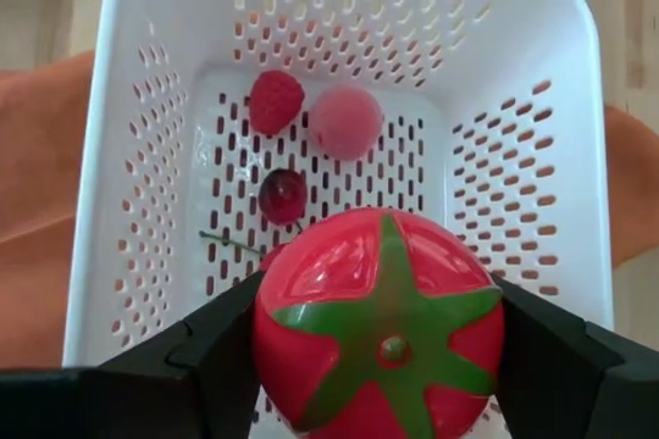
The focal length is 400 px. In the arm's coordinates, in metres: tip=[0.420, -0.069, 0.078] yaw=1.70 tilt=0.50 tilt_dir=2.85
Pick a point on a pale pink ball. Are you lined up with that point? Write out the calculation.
Pale pink ball: at (345, 120)
Spot straight below the gripper: (378, 291)
Error right in the image ≈ 0.004 m
Error up in the image ≈ 0.070 m
Image right, in the arm's axes = (cos(yaw), sin(yaw)) = (cos(1.70), sin(1.70)) = (-0.129, 0.992)
Image up, in the arm's axes = (-sin(yaw), cos(yaw)) = (-0.992, -0.129)
Move = error right * image right + error up * image up = 0.004 * (-0.129, 0.992) + 0.070 * (-0.992, -0.129) = (-0.070, -0.005) m
New position = tip + move = (0.420, -0.069) + (-0.070, -0.005) = (0.350, -0.074) m
Distance to move = sqrt((-0.070)^2 + (-0.005)^2) = 0.070 m
Lined up (within 0.02 m)? 0.070 >= 0.02, so no
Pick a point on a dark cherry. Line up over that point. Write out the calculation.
Dark cherry: at (283, 194)
Spot straight below the gripper: (378, 291)
Error right in the image ≈ -0.022 m
Error up in the image ≈ 0.038 m
Image right, in the arm's axes = (cos(yaw), sin(yaw)) = (cos(1.70), sin(1.70)) = (-0.129, 0.992)
Image up, in the arm's axes = (-sin(yaw), cos(yaw)) = (-0.992, -0.129)
Move = error right * image right + error up * image up = -0.022 * (-0.129, 0.992) + 0.038 * (-0.992, -0.129) = (-0.035, -0.027) m
New position = tip + move = (0.420, -0.069) + (-0.035, -0.027) = (0.385, -0.096) m
Distance to move = sqrt((-0.035)^2 + (-0.027)^2) = 0.044 m
Lined up before moving (within 0.02 m)? 0.044 >= 0.02, so no
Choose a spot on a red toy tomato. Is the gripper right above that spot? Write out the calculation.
Red toy tomato: at (378, 323)
Spot straight below the gripper: (378, 291)
Error right in the image ≈ -0.010 m
Error up in the image ≈ -0.003 m
Image right, in the arm's axes = (cos(yaw), sin(yaw)) = (cos(1.70), sin(1.70)) = (-0.129, 0.992)
Image up, in the arm's axes = (-sin(yaw), cos(yaw)) = (-0.992, -0.129)
Move = error right * image right + error up * image up = -0.010 * (-0.129, 0.992) + (-0.003) * (-0.992, -0.129) = (0.004, -0.010) m
New position = tip + move = (0.420, -0.069) + (0.004, -0.010) = (0.424, -0.079) m
Distance to move = sqrt(0.004^2 + (-0.010)^2) = 0.011 m
Lined up (within 0.02 m)? 0.011 < 0.02, so yes
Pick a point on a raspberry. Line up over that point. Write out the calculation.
Raspberry: at (275, 100)
Spot straight below the gripper: (378, 291)
Error right in the image ≈ -0.026 m
Error up in the image ≈ 0.079 m
Image right, in the arm's axes = (cos(yaw), sin(yaw)) = (cos(1.70), sin(1.70)) = (-0.129, 0.992)
Image up, in the arm's axes = (-sin(yaw), cos(yaw)) = (-0.992, -0.129)
Move = error right * image right + error up * image up = -0.026 * (-0.129, 0.992) + 0.079 * (-0.992, -0.129) = (-0.075, -0.036) m
New position = tip + move = (0.420, -0.069) + (-0.075, -0.036) = (0.345, -0.105) m
Distance to move = sqrt((-0.075)^2 + (-0.036)^2) = 0.083 m
Lined up before moving (within 0.02 m)? 0.083 >= 0.02, so no
